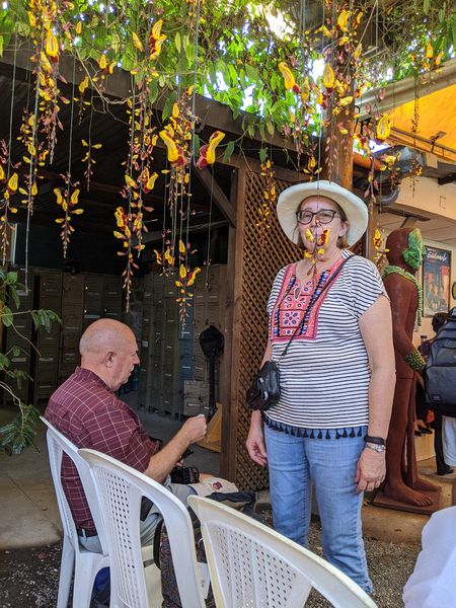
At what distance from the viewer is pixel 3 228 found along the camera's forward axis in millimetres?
1800

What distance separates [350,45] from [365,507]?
2893 mm

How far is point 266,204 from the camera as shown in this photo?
3.42m

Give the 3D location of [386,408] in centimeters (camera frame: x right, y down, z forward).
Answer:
(49, 32, 153)

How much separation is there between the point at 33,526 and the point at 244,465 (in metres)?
1.47

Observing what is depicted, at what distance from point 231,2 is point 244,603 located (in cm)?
284

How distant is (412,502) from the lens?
335cm

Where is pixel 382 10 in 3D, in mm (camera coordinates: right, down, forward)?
(905, -1717, 2906)

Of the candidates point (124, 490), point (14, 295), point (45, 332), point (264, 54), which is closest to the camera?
point (124, 490)

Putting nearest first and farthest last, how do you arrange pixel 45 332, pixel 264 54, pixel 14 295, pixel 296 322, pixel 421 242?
1. pixel 296 322
2. pixel 14 295
3. pixel 264 54
4. pixel 421 242
5. pixel 45 332

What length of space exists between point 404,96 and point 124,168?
96.9 inches

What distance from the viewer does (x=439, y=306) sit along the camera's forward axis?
5883mm

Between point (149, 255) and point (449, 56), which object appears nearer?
point (449, 56)

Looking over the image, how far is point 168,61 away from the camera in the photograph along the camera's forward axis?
252 centimetres

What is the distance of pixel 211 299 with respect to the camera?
6.32m

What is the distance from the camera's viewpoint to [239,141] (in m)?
3.43

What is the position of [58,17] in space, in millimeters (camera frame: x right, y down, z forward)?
(-528, -890, 1544)

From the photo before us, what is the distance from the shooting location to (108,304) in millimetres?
8344

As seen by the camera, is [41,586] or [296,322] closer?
[296,322]

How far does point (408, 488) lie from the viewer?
11.3ft

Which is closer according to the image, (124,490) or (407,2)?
(124,490)

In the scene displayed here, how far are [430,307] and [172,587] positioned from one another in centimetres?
476

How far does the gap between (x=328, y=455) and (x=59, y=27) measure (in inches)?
64.9
